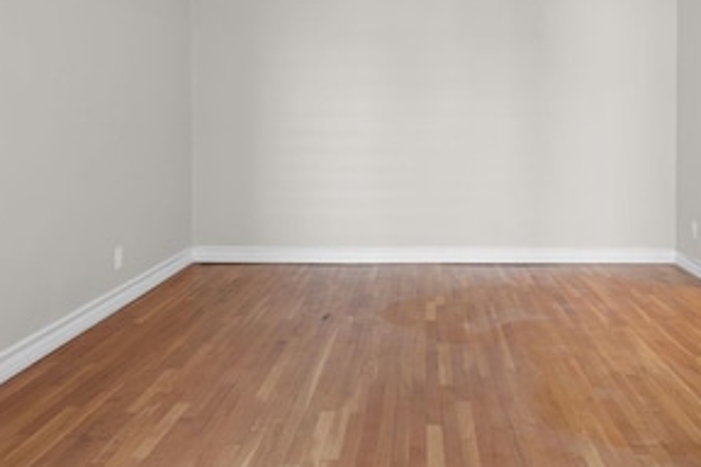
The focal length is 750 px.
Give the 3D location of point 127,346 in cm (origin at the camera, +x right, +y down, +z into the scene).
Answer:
(-115, 57, 424)

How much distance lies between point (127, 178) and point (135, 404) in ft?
7.07

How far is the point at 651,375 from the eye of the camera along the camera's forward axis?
11.4ft

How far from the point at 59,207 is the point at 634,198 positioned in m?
4.25

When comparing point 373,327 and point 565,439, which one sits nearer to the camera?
point 565,439

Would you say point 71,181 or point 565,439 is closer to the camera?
point 565,439

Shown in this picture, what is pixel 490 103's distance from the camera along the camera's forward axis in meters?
6.05

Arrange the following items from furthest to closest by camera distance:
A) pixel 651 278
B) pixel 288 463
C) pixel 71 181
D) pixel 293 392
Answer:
pixel 651 278 > pixel 71 181 > pixel 293 392 > pixel 288 463

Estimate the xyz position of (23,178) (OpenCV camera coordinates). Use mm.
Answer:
(-1560, -286, 3843)

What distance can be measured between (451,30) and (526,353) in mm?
3120

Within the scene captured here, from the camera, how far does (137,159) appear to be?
531 centimetres

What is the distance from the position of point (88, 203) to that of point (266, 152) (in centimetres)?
200

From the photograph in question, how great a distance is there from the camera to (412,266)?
620cm

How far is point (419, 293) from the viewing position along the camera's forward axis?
5.28 meters

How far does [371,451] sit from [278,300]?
2464mm

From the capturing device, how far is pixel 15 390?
3.62 meters

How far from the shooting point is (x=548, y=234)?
6.14m

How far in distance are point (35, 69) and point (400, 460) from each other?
2.64 metres

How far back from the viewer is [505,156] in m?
6.11

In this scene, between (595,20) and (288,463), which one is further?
(595,20)

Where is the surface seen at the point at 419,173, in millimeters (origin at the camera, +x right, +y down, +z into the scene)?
(590, -505, 6215)

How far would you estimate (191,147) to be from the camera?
638 cm

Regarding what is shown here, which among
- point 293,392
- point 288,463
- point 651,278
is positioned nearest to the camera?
point 288,463
